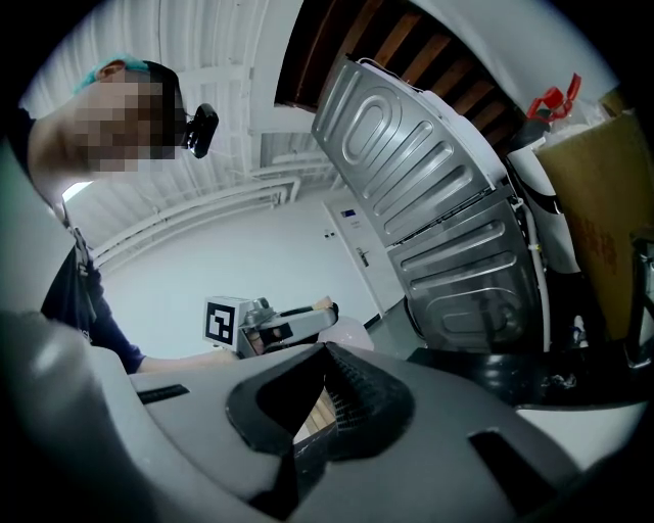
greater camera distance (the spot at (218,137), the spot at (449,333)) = spot at (218,137)
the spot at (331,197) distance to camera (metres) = 2.6
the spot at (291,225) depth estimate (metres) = 2.1
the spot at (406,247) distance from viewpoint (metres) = 0.6
